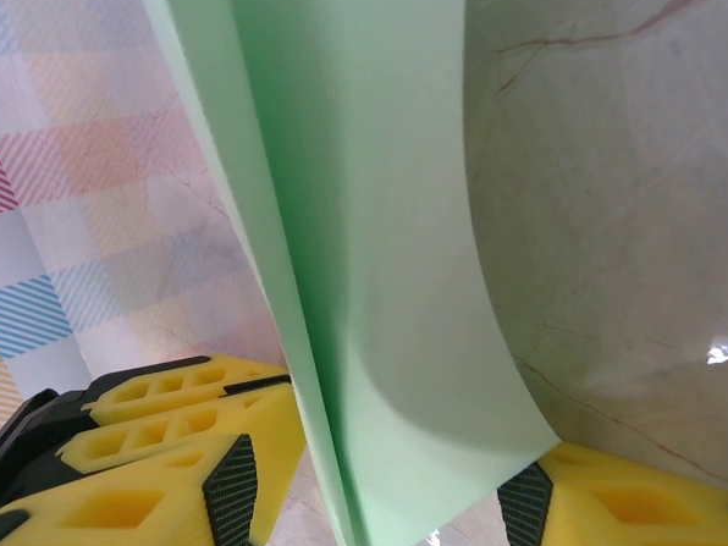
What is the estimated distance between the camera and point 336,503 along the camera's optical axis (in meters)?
0.133

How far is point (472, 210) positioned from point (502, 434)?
0.041 m

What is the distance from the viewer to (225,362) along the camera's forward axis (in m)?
0.162

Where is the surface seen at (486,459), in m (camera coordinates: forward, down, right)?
(0.090, 0.035, 0.023)

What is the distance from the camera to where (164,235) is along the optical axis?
0.670ft

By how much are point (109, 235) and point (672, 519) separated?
0.291 metres

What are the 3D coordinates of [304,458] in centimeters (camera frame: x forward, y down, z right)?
(17.5, 6.8, -2.2)

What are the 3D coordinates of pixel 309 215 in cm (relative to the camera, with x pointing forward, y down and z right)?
(10.0, -1.2, -1.1)

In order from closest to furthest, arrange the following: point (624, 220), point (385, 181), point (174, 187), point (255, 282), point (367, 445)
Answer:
point (624, 220)
point (385, 181)
point (367, 445)
point (255, 282)
point (174, 187)

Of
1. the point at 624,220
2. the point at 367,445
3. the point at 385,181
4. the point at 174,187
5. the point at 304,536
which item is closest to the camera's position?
the point at 624,220

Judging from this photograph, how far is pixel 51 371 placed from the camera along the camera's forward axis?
2.050ft

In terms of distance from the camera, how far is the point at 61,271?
48.5cm

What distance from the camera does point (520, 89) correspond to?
6.8cm

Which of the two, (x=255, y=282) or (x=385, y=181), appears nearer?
(x=385, y=181)

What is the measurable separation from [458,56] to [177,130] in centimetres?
11.4

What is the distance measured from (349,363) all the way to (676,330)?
0.064 m

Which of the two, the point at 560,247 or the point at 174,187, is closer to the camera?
the point at 560,247

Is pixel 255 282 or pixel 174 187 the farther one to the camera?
pixel 174 187

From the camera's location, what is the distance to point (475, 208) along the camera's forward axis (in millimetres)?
80

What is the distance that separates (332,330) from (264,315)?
56mm

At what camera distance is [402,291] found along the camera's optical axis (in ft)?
0.292

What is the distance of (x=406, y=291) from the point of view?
0.291 feet
